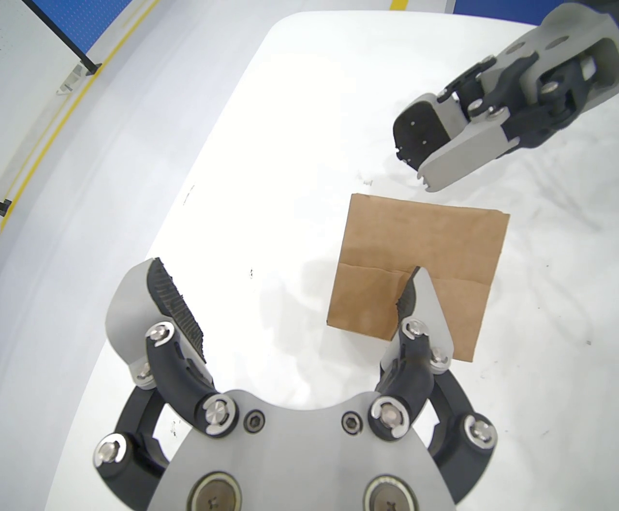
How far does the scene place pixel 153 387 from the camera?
0.076m

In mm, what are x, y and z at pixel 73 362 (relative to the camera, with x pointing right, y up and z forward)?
(-1118, -494, 1052)

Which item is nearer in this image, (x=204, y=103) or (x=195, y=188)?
(x=195, y=188)

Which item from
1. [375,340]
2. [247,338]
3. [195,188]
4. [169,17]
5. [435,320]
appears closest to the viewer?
[435,320]

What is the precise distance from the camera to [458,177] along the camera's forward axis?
0.137 metres

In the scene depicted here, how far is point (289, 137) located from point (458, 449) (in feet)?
1.044

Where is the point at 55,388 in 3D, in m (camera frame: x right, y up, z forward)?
(-1.220, -0.628, 1.037)

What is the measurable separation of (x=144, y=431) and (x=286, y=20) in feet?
1.772

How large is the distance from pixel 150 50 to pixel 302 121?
2.486 metres

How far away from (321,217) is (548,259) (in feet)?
0.692

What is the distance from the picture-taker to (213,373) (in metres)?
0.229

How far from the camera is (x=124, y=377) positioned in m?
0.250

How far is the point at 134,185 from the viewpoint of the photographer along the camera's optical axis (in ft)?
4.291

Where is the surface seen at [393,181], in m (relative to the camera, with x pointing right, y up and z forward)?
(0.098, 0.085, 0.244)

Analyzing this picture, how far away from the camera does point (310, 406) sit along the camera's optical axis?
203mm

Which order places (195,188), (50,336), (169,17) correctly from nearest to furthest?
(195,188), (50,336), (169,17)

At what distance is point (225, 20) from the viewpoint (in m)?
1.633

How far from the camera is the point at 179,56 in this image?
1.620m

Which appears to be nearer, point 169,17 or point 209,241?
point 209,241

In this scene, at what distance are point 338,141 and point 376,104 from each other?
0.223 ft

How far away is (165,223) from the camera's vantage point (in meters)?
0.299

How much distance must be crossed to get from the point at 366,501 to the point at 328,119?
13.08 inches
